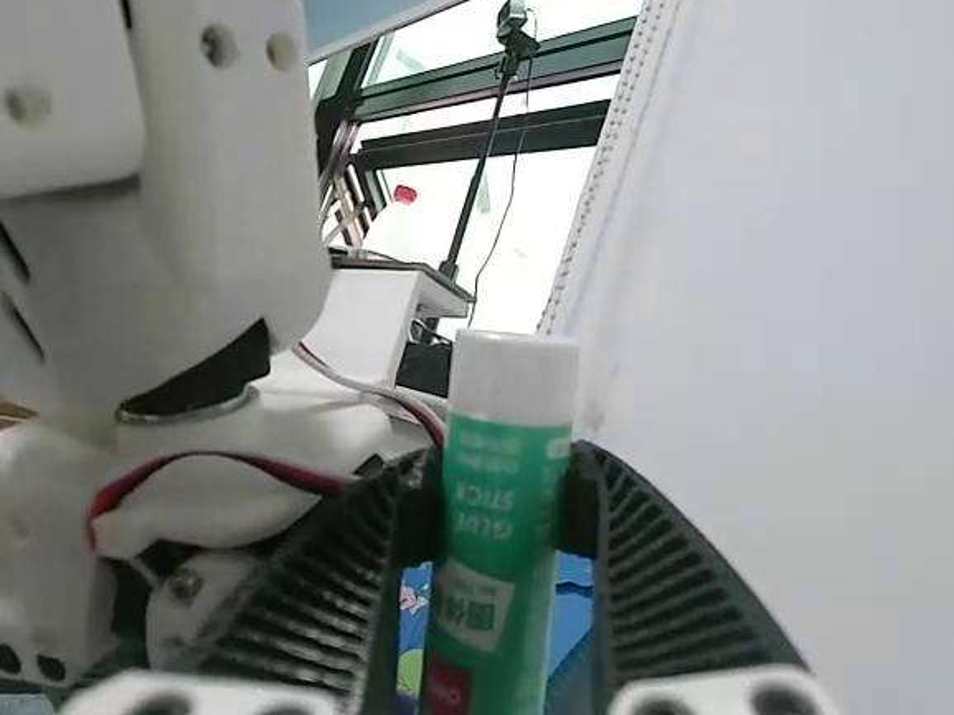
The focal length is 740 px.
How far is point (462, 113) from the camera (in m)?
1.278
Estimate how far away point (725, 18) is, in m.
0.704
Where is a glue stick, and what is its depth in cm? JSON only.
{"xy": [495, 549], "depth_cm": 12.0}
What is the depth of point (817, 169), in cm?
57.2
